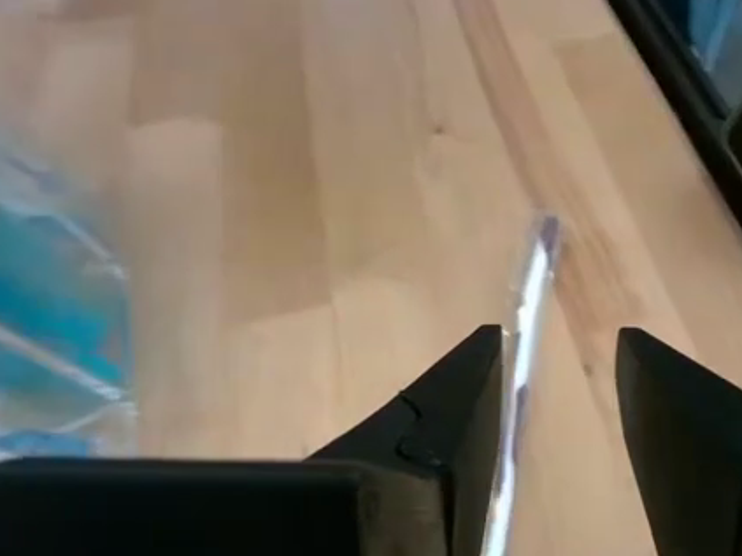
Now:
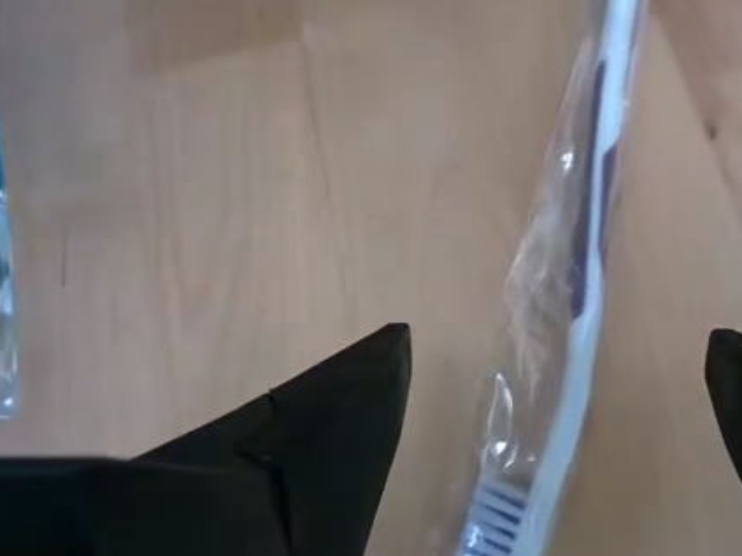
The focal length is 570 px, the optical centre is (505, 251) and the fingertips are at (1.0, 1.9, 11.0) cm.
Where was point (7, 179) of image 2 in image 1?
[138, 397]
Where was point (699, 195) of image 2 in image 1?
[579, 416]
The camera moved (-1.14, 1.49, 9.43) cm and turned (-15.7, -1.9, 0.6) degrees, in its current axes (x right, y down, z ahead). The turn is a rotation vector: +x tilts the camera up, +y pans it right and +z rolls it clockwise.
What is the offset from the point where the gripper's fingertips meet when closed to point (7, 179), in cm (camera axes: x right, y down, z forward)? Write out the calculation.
Match in image 1: (138, 397)
Lens distortion: small
Without the rotation = (138, 397) rotated by (15.7, 1.9, -0.6) degrees = (176, 240)
Parallax in x = 176 - 7 = 169 px
Pixels from centre = 176 - 505 = -329 px
Depth = (focal length · move right - pixels from centre · move ahead) / parallax = (570 · (-1.14) - (-329) · 9.43) / 169 = (-649.8 - (-3102.47)) / 169 = 2452.67 / 169 = 14.5 cm
Right of the camera = (x - centre x) · depth / focal length = (7 - 505) · 14.5 / 570 = -12.7 cm
Down from the camera = (y - centre y) · depth / focal length = (179 - 251) · 14.5 / 570 = -1.8 cm
Offset = (right, down, depth) - fingertips = (-12.7, -1.8, 14.5) - (1.0, 1.9, 11.0) = (-13.7, -3.7, 3.5) cm
Between the fingers? no
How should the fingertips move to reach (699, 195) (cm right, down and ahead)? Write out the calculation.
Match in image 1: (579, 416)
Lens distortion: small
Without the rotation = (579, 416) rotated by (15.7, 1.9, -0.6) degrees = (596, 255)
Parallax in x = 596 - 699 = -103 px
Pixels from centre = 596 - 505 = 91 px
Depth = (focal length · move right - pixels from centre · move ahead) / parallax = (570 · (-1.14) - 91 · 9.43) / (-103) = (-649.8 - 858.13) / (-103) = -1507.93 / (-103) = 14.6 cm
Right of the camera = (x - centre x) · depth / focal length = (699 - 505) · 14.6 / 570 = 5.0 cm
Down from the camera = (y - centre y) · depth / focal length = (195 - 251) · 14.6 / 570 = -1.4 cm
Offset = (right, down, depth) - fingertips = (5.0, -1.4, 14.6) - (1.0, 1.9, 11.0) = (4.0, -3.3, 3.6) cm
Between the fingers? no
